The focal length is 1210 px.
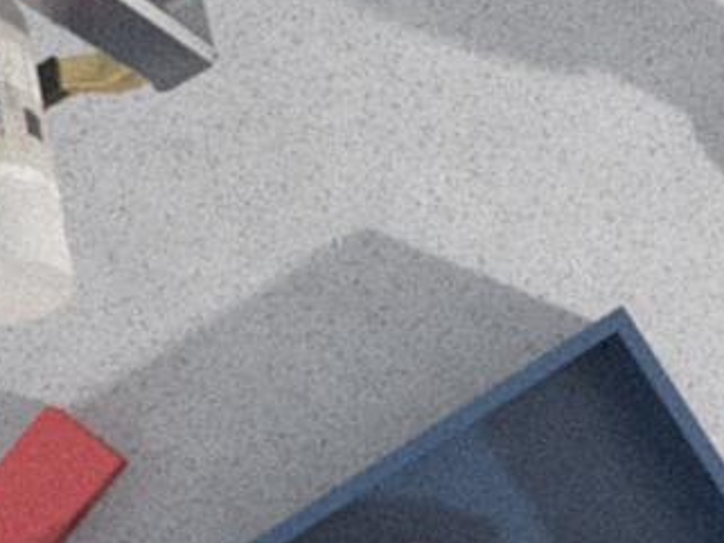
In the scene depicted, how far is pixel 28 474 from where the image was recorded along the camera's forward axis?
2.240 ft

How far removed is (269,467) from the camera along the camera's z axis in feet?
2.355

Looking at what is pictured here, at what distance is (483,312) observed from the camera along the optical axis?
2.407 feet

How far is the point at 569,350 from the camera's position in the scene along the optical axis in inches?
25.75

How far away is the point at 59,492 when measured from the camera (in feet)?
2.234

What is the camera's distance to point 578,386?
2.370 feet
